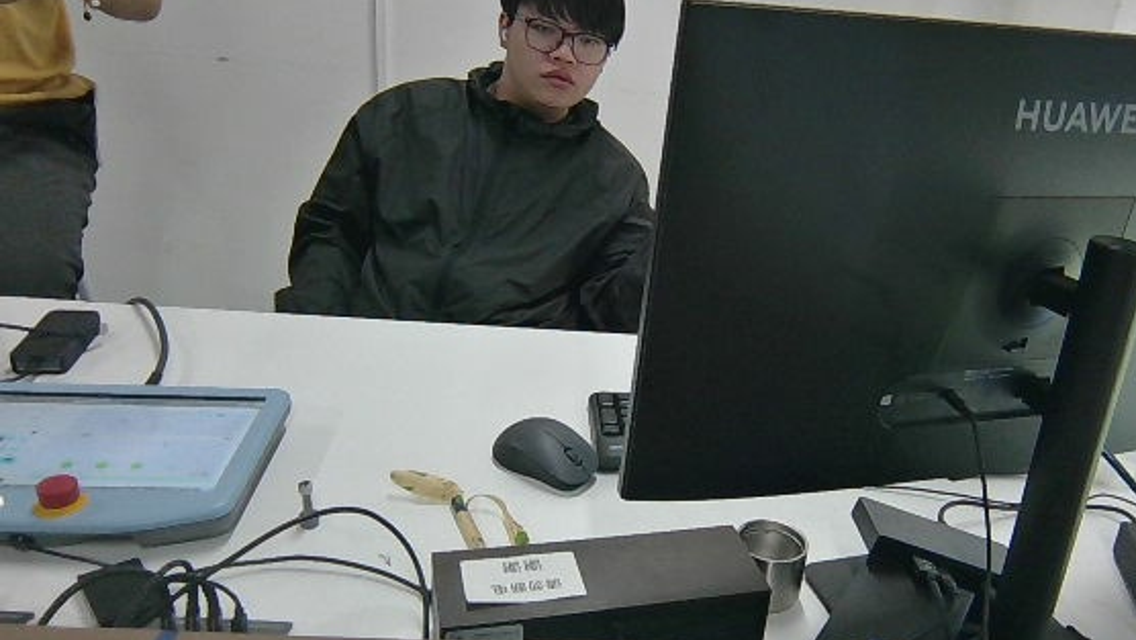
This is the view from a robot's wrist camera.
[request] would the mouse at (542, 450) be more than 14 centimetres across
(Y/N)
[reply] N.
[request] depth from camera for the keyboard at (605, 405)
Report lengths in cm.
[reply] Around 98.4 centimetres.
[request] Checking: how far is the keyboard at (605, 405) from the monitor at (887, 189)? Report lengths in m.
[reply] About 0.491 metres.
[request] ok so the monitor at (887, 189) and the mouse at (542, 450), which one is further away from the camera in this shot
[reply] It's the mouse.
